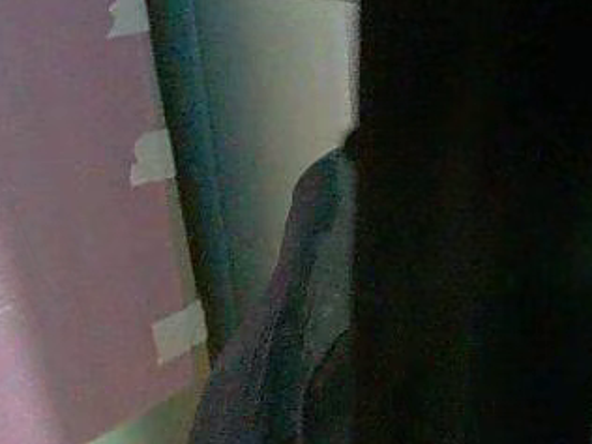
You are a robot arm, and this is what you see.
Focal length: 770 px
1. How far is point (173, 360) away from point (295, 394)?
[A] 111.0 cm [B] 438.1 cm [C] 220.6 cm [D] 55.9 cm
[D] 55.9 cm
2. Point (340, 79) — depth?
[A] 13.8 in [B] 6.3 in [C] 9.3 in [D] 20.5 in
[D] 20.5 in
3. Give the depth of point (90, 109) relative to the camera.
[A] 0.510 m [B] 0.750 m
[A] 0.510 m
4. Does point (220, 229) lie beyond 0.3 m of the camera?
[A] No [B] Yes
[B] Yes
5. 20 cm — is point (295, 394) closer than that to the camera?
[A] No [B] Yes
[B] Yes
